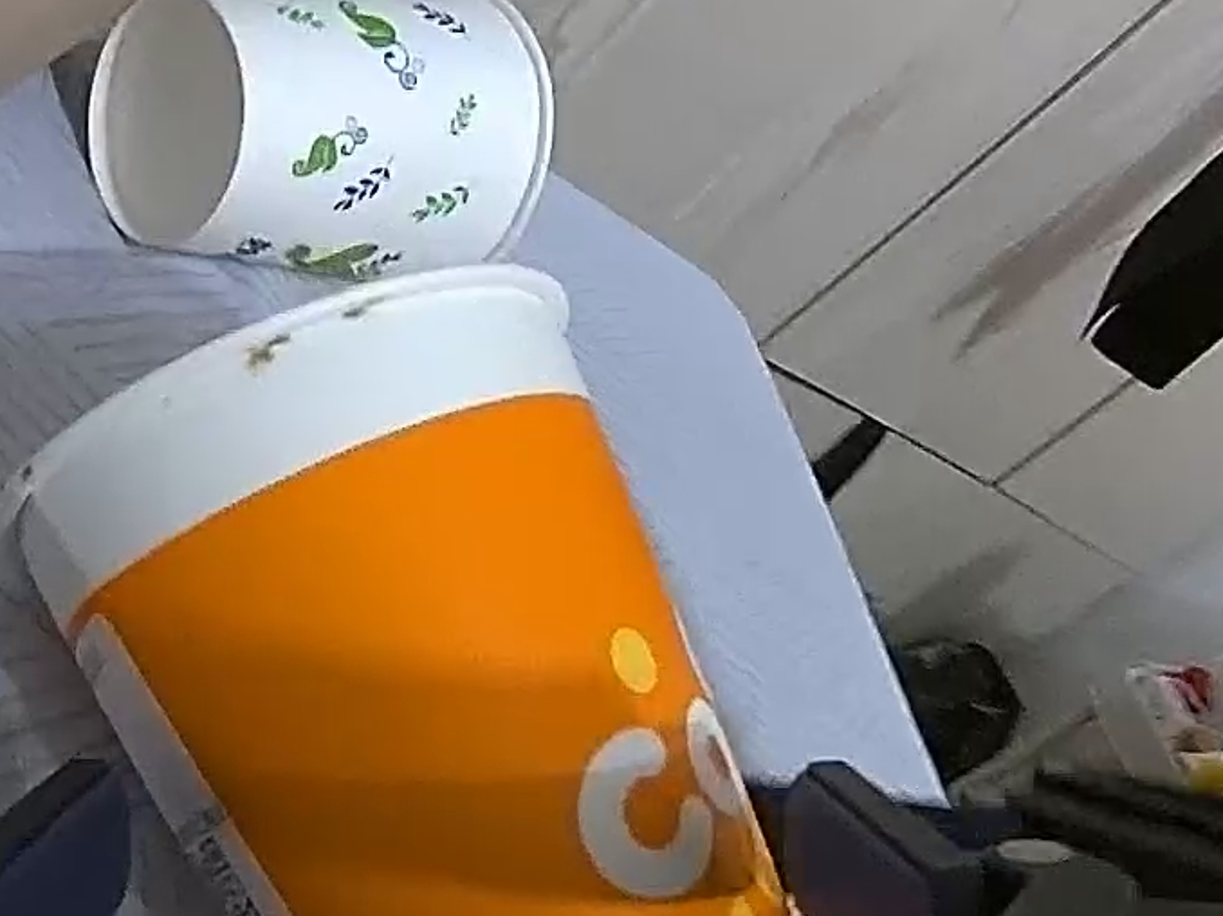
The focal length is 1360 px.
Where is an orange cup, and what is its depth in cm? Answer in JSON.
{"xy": [428, 725], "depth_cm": 14.9}
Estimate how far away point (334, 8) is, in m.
0.255
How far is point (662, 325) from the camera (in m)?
0.439
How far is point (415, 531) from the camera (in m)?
0.151
